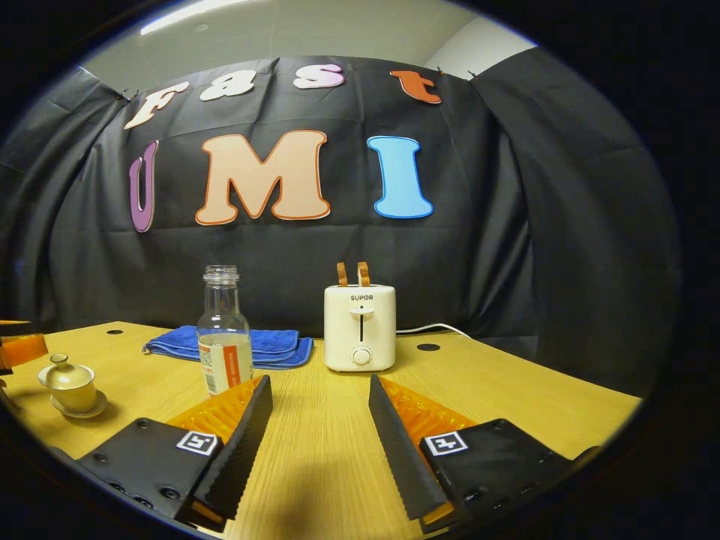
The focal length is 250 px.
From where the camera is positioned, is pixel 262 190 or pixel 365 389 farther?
pixel 262 190

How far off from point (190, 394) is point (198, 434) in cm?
29.9

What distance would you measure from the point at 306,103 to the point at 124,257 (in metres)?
0.881

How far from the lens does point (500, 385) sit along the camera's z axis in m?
0.299

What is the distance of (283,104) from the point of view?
619 mm

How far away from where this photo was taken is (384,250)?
658 mm

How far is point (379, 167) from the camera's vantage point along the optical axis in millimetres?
658

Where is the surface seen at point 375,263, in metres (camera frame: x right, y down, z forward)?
(0.043, -0.020, 0.656)

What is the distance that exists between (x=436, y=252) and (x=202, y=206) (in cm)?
70.1

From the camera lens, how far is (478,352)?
482 mm

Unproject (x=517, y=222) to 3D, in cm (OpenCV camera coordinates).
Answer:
(52.8, -17.9, 65.9)

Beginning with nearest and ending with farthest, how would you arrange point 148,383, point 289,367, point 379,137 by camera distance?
point 148,383 → point 289,367 → point 379,137

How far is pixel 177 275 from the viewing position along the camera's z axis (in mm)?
566

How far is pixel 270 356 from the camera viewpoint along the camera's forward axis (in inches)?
16.69

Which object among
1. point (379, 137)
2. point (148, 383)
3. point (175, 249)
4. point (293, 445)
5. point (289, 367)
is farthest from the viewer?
point (379, 137)

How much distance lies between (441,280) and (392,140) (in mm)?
517

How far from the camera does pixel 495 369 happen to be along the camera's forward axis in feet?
1.211

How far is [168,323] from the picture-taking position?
1.857 feet

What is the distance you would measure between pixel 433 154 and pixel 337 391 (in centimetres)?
78.3

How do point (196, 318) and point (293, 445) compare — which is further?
point (196, 318)

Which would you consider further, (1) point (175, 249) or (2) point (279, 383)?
(1) point (175, 249)

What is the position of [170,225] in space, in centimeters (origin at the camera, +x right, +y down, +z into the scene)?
(-57.0, -16.4, 55.4)

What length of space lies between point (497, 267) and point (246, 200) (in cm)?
78.3
